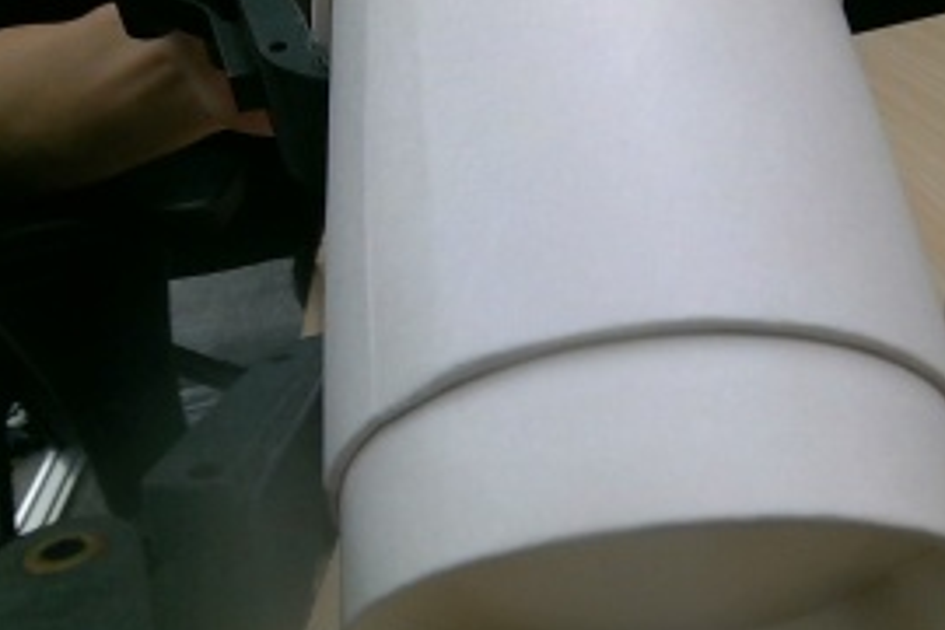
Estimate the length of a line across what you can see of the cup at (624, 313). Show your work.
Real size ~ 5.9 cm
Edges: (327, 313), (943, 313)
Apparent size = 943 - 327 = 616 px
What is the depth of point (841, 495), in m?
0.056
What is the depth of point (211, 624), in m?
0.067
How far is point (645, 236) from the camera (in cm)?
6.1
